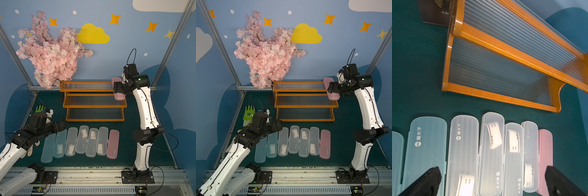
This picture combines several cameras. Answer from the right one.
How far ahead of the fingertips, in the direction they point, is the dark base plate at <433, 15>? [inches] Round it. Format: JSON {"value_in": 13}
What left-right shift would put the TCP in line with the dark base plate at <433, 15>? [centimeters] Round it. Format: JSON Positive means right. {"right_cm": -17}
